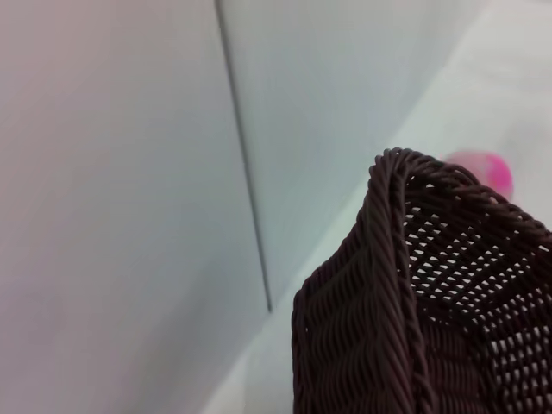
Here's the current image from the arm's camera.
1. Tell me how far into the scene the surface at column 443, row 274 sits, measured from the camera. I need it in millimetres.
Estimated at 373 mm.
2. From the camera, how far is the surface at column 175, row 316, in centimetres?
Roughly 31.0 cm from the viewpoint.
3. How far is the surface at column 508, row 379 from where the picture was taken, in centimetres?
36.0 cm.
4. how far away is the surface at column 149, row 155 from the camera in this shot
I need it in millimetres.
I'd estimate 240 mm.
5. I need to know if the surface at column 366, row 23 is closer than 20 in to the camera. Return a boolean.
True
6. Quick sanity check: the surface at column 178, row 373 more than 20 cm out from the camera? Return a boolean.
True
